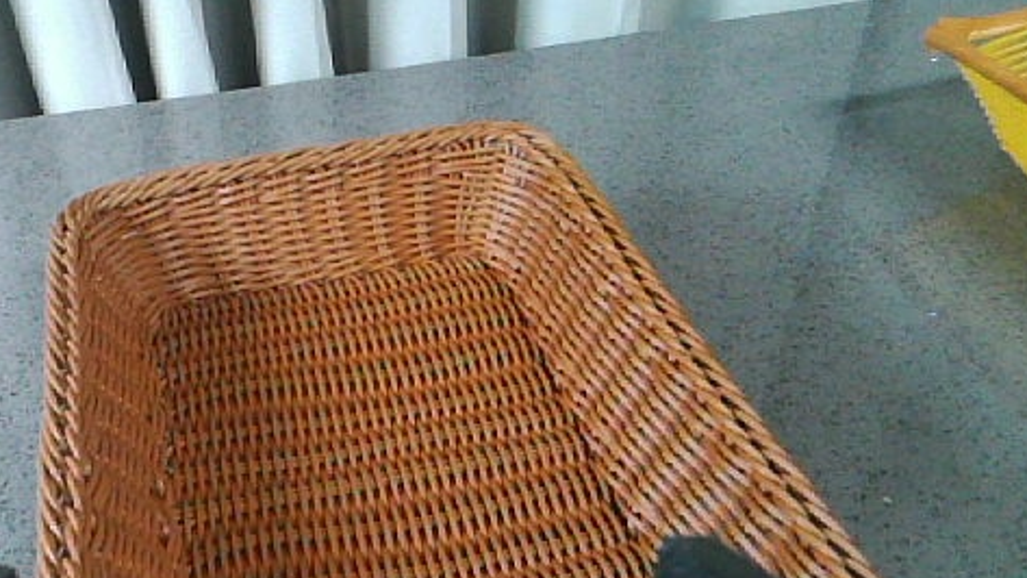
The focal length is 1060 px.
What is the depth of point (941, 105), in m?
0.653
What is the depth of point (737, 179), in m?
0.602
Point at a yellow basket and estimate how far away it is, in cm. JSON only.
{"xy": [1006, 53], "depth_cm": 58.6}
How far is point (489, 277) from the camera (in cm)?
51.9
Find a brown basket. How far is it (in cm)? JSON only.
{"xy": [389, 416], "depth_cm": 45.1}
